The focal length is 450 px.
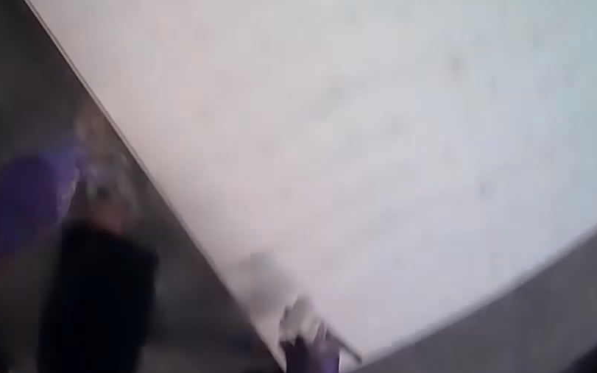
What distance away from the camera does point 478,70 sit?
0.512 metres

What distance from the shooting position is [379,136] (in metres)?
0.525

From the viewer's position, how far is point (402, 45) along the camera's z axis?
47.8 cm

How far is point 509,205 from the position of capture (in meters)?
0.629

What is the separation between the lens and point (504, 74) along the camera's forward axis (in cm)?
52.3

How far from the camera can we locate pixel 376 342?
2.301ft

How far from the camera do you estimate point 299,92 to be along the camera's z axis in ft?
1.572
